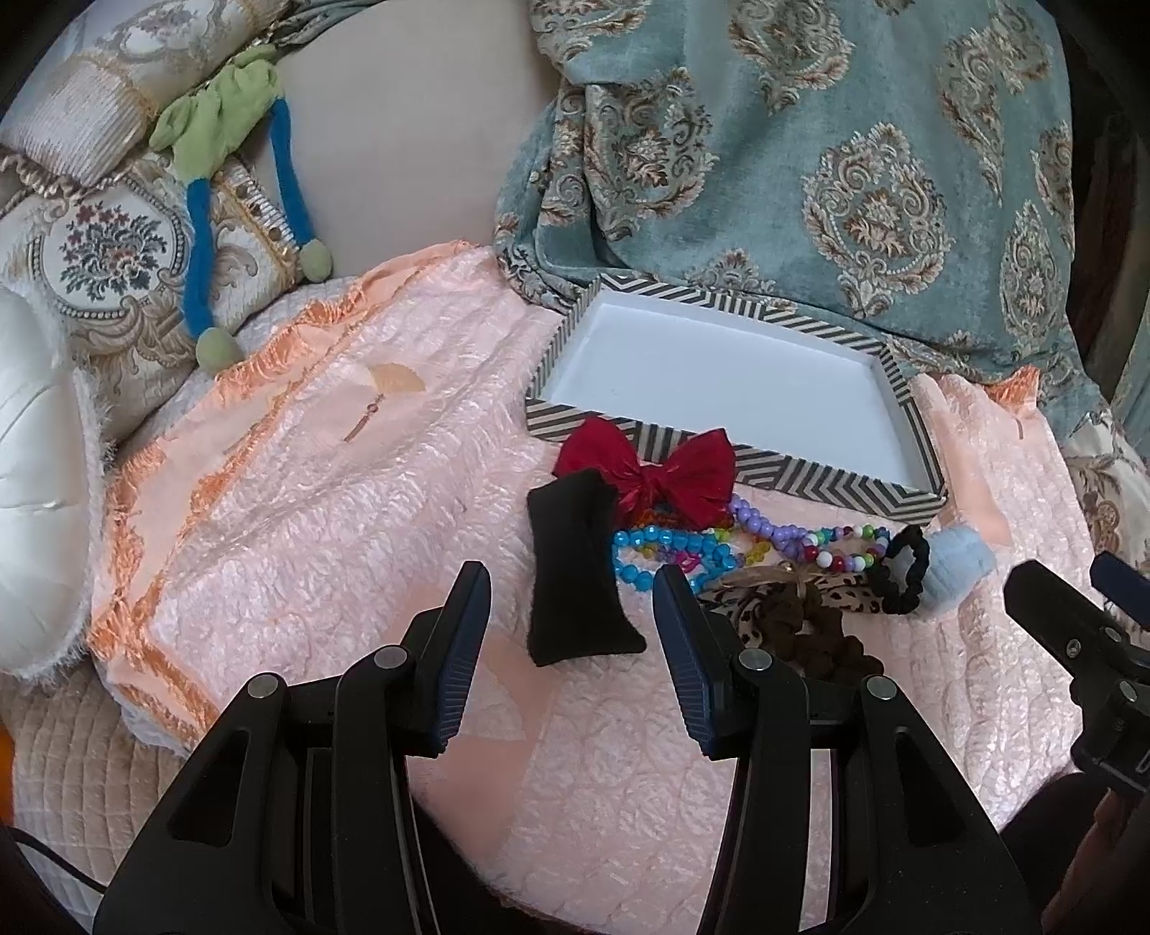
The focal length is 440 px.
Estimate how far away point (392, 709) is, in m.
0.065
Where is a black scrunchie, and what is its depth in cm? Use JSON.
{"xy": [912, 537], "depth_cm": 20.6}
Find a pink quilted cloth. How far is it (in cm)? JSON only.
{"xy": [317, 504], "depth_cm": 24.4}
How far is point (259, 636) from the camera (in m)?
0.197
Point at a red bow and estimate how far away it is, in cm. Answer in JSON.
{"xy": [696, 478], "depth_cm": 25.4}
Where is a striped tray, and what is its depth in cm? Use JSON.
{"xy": [548, 420], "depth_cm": 30.7}
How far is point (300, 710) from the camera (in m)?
0.064
